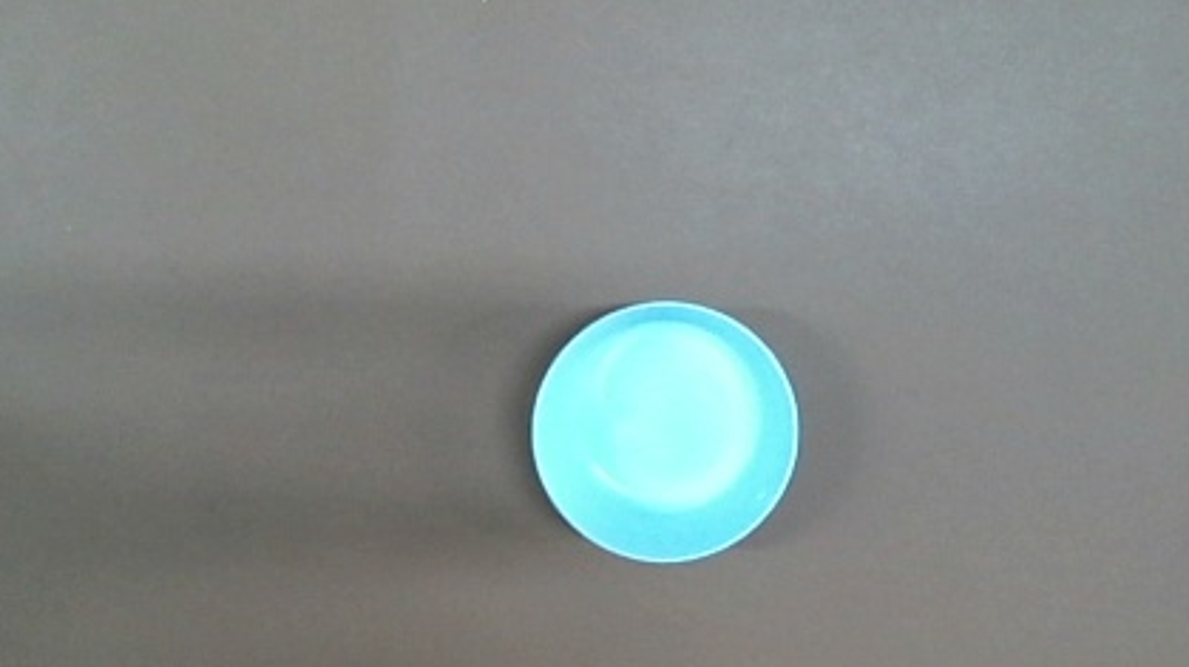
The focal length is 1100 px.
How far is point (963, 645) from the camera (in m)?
0.56
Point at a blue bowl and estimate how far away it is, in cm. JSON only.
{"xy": [662, 410], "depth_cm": 53.0}
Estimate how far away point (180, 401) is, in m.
0.54
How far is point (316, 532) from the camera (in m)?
0.56
